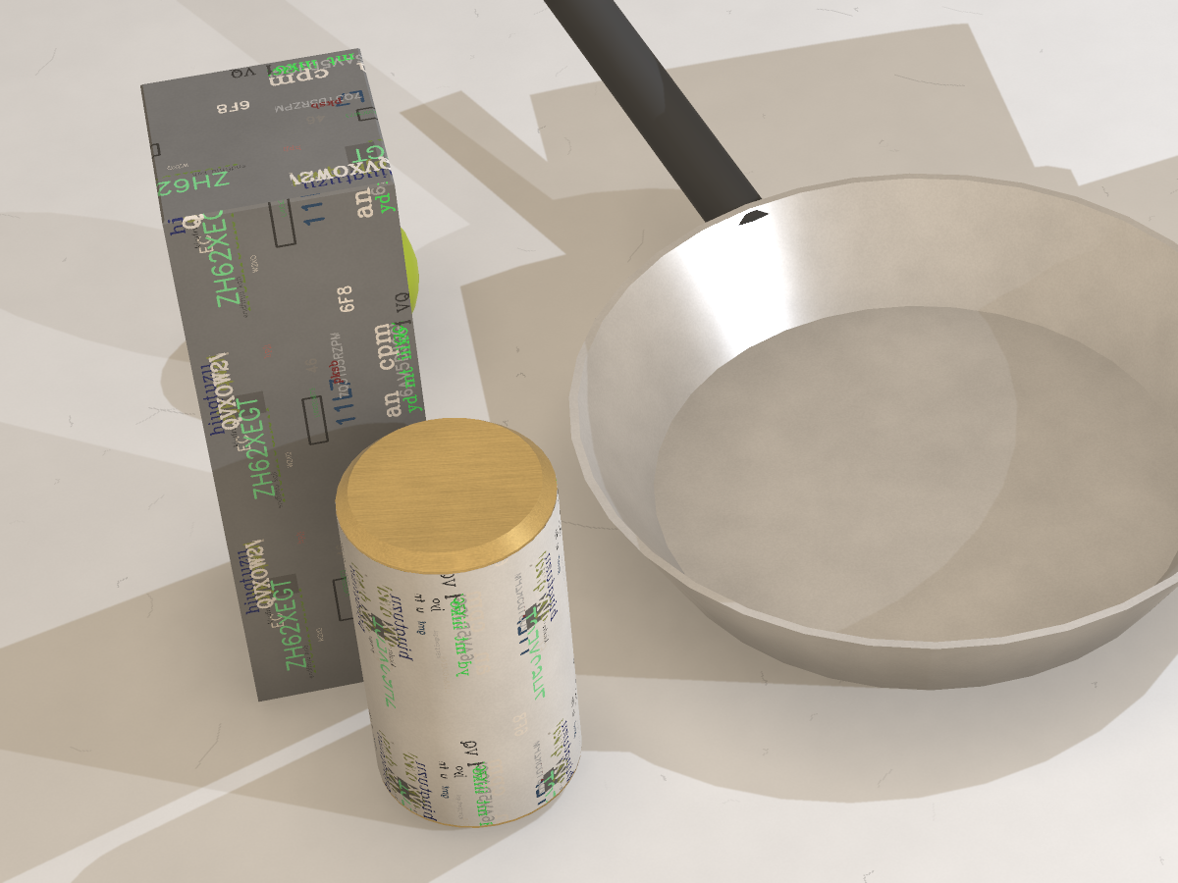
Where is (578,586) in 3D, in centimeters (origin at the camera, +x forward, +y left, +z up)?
(103.3, 0.4, -4.9)

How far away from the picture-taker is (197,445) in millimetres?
1097

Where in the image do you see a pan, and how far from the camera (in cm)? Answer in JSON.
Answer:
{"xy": [884, 407], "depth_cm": 108.3}

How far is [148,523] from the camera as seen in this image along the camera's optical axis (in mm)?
1069

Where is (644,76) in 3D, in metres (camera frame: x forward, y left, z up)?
(1.147, -0.021, 0.138)

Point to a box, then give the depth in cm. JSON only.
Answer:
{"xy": [287, 330], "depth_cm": 90.0}

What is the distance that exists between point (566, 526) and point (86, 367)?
0.671 feet

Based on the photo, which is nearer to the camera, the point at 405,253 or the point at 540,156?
the point at 405,253

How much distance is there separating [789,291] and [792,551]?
0.12 m

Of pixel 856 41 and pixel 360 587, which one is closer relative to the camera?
pixel 360 587

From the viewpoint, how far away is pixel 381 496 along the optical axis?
0.89 meters

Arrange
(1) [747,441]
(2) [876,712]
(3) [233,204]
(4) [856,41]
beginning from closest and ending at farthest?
(3) [233,204]
(2) [876,712]
(1) [747,441]
(4) [856,41]

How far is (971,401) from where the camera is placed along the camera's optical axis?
1083 millimetres

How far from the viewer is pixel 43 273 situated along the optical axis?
1176 mm

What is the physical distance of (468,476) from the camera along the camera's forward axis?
2.945 ft

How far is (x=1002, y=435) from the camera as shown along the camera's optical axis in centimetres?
106.9

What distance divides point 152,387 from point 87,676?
14.6 centimetres

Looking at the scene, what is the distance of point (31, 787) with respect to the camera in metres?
0.98

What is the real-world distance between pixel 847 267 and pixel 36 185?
334mm
